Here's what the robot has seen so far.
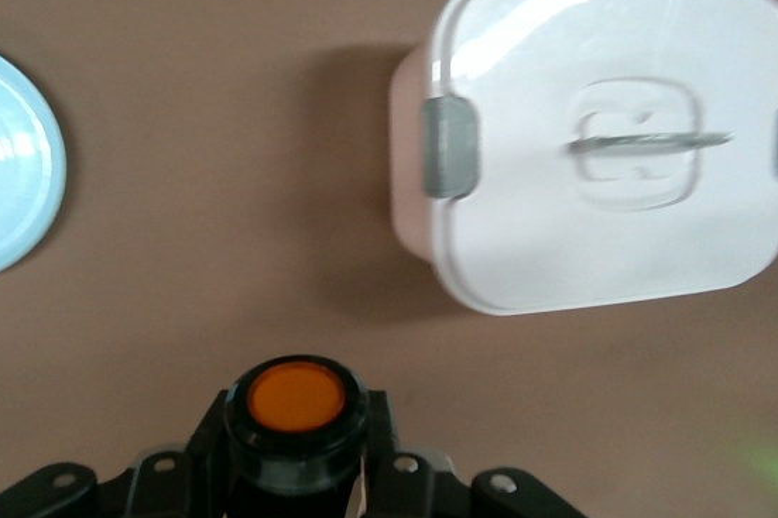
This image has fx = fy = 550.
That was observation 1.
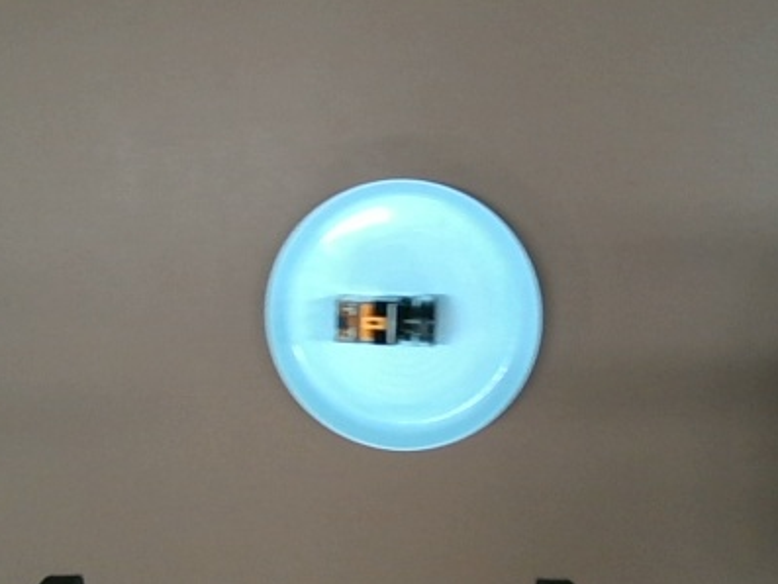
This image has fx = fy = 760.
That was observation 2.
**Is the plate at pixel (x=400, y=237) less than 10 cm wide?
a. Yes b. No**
b. No

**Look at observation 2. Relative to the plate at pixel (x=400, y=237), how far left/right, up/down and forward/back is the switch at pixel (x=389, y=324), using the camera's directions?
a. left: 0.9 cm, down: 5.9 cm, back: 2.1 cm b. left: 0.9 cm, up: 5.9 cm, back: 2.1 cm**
a. left: 0.9 cm, down: 5.9 cm, back: 2.1 cm

